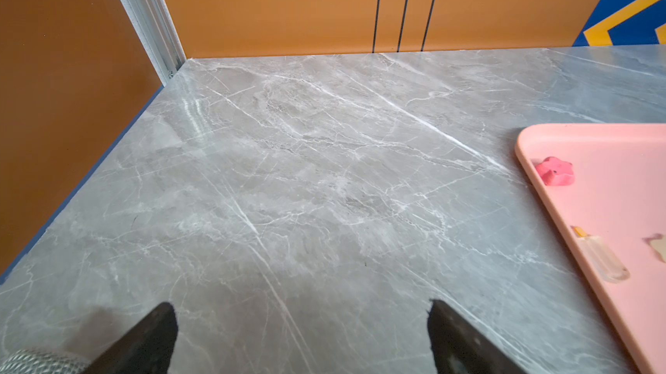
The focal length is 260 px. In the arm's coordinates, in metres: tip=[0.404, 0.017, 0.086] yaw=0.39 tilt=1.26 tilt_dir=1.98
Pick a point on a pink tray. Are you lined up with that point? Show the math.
Pink tray: pixel (601, 206)
Going straight down, the gripper lands at: (311, 361)
Error right in the image ~ 0.210 m
Error up in the image ~ 0.082 m
Image right, in the arm's axes = (cos(yaw), sin(yaw)) = (cos(0.39), sin(0.39)) = (0.925, 0.380)
Image up, in the arm's axes = (-sin(yaw), cos(yaw)) = (-0.380, 0.925)
Move = error right * image right + error up * image up = 0.210 * (0.925, 0.380) + 0.082 * (-0.380, 0.925) = (0.163, 0.156) m
New position = tip + move = (0.404, 0.017) + (0.163, 0.156) = (0.567, 0.173) m
Distance to move = sqrt(0.163**2 + 0.156**2) = 0.226 m
Lined up (within 0.02 m)? 0.226 >= 0.02, so no
